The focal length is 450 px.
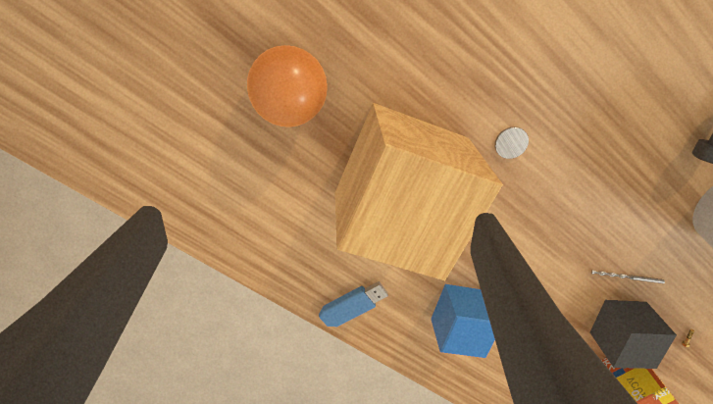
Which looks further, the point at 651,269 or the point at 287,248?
the point at 651,269

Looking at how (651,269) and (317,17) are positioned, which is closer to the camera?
(317,17)

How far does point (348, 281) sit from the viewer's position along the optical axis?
0.32 meters

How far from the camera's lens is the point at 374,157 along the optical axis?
0.696 ft

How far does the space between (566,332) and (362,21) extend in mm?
196

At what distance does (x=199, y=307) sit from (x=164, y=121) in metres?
1.18

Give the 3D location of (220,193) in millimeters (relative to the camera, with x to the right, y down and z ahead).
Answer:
(-83, -5, 277)

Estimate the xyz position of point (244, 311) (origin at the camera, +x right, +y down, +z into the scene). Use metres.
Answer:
(-0.330, 0.321, 1.344)

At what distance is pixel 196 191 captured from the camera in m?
0.28

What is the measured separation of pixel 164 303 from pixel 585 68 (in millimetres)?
1313

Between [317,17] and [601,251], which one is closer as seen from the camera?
[317,17]

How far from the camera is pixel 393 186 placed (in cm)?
21.2

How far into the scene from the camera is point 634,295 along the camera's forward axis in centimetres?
33.8

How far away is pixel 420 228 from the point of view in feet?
0.74

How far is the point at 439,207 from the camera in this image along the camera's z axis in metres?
0.22

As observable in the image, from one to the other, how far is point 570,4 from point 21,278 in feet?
4.83

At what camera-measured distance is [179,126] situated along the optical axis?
254 mm
